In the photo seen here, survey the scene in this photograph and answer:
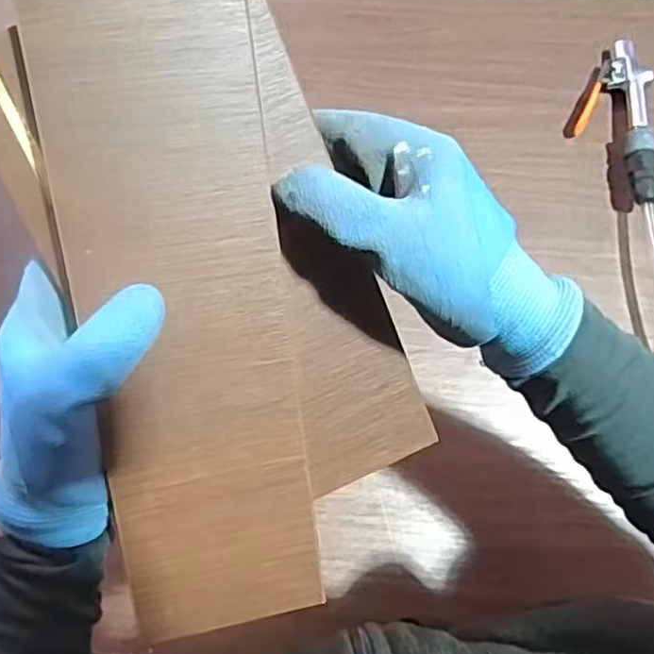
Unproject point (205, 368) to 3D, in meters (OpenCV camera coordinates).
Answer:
(-0.056, 0.018, 0.295)

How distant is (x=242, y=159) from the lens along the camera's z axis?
28.0 cm

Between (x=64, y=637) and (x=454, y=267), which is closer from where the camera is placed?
(x=454, y=267)

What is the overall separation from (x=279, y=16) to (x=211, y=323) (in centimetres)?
44.4

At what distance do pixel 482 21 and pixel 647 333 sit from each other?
32.4 cm

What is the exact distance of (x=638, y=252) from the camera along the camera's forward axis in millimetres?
563

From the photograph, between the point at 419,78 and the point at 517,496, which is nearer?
the point at 517,496

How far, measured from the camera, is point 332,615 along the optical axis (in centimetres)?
48.7

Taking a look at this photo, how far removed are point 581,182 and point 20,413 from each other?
19.80 inches

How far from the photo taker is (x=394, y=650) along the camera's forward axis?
0.312 m

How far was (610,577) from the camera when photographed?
48.3 centimetres

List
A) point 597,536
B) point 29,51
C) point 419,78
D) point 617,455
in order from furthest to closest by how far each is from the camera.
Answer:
point 419,78
point 597,536
point 617,455
point 29,51

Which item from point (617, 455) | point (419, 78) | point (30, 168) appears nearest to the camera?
point (30, 168)

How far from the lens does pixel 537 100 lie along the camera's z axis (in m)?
0.607

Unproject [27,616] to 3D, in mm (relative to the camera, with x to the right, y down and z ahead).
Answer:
(-138, 133, 302)

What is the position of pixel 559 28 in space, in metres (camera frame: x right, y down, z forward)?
(0.222, -0.287, 0.623)

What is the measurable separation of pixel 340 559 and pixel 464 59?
45.4cm

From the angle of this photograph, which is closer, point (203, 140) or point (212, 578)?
point (203, 140)

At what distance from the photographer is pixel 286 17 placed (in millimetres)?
618

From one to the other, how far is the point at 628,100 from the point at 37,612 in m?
0.592

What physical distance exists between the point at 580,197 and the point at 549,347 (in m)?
0.350

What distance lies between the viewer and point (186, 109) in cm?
26.9

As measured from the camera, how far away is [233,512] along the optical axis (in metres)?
0.318
